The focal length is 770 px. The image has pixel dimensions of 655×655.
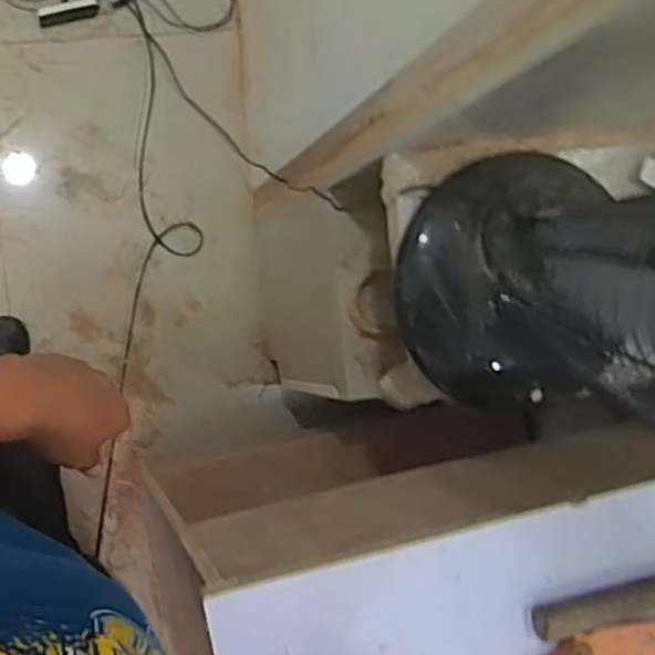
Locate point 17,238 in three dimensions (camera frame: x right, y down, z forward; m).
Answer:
(-0.598, -0.172, 1.402)

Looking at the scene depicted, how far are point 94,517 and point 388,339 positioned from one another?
2.284ft

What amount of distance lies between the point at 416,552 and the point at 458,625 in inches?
3.21

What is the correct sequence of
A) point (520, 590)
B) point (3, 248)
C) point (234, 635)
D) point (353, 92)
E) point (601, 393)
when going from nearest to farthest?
1. point (234, 635)
2. point (520, 590)
3. point (601, 393)
4. point (353, 92)
5. point (3, 248)

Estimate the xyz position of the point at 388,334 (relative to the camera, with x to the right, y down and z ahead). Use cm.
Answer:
(7.5, 1.4, 110.9)

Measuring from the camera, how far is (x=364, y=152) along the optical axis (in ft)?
3.32

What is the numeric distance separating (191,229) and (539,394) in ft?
2.54

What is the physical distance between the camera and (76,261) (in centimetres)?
143.5

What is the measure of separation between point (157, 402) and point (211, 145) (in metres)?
0.50

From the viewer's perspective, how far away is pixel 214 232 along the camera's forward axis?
147.7cm

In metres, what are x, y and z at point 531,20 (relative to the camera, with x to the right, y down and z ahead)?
(0.152, -0.240, 0.679)

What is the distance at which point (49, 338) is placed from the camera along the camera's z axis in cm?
141.4

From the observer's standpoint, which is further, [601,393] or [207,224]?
[207,224]

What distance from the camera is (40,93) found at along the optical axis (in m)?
1.40

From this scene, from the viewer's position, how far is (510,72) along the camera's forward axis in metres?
0.71

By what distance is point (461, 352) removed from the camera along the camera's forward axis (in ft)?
3.11

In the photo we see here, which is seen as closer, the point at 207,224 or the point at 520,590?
the point at 520,590

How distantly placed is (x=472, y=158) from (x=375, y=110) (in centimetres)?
12.8

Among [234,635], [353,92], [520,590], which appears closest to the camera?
[234,635]

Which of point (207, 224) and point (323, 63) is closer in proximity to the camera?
point (323, 63)

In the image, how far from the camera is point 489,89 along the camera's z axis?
28.97 inches

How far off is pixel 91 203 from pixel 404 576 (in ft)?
3.29

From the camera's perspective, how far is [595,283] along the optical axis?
0.83 m
